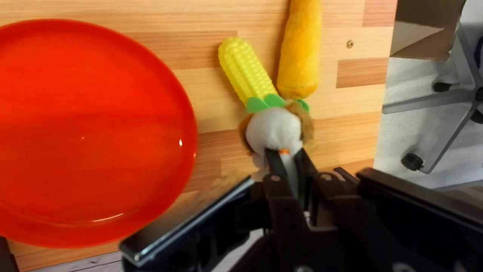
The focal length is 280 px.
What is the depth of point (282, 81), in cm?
24.3
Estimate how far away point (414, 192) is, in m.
0.108
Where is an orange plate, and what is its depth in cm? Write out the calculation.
Pixel: (91, 132)
Edges: (98, 26), (98, 244)
Size in pixels = 244 - 26 = 218 px
Real size ~ 18.2 cm
Depth = focal length * real size / size in pixels = 280 * 18.2 / 218 = 23.4 cm
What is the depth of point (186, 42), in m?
0.235
